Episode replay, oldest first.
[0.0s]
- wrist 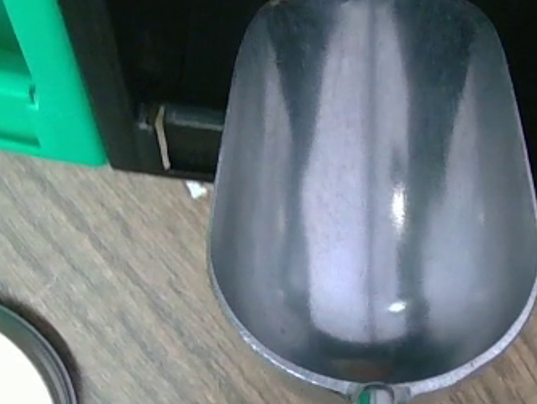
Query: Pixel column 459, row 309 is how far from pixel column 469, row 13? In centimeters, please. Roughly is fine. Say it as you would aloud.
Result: Seven centimetres.
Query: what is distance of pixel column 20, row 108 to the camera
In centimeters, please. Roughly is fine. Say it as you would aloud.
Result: Sixteen centimetres.
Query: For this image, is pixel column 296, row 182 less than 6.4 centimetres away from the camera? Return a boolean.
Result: False
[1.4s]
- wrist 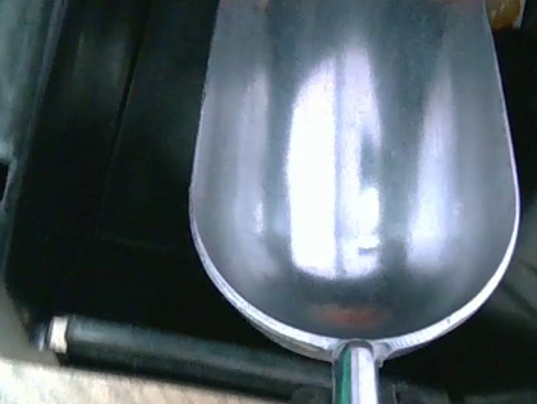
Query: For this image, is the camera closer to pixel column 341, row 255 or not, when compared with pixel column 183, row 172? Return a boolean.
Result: True
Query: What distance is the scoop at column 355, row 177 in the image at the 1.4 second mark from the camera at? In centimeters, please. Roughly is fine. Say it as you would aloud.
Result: Twelve centimetres.
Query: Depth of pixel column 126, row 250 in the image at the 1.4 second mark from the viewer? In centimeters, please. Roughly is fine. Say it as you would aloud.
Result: Seventeen centimetres.
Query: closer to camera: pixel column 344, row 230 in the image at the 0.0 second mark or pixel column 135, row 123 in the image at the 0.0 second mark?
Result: Pixel column 344, row 230 in the image at the 0.0 second mark.
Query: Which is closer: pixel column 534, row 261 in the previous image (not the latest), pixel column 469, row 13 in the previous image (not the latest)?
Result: Pixel column 534, row 261 in the previous image (not the latest).
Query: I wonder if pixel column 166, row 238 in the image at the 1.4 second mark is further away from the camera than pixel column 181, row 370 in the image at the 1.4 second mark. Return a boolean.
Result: True
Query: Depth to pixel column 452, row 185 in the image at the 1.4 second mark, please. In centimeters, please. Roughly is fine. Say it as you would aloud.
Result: Twelve centimetres.
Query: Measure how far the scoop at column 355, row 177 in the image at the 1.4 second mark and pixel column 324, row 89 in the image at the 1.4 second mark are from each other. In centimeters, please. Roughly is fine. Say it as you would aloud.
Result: Two centimetres.
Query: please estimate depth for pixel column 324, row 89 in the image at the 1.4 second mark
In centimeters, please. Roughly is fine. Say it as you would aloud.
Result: Thirteen centimetres.
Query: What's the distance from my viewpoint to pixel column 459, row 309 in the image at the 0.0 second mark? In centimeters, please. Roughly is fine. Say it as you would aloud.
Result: Eleven centimetres.
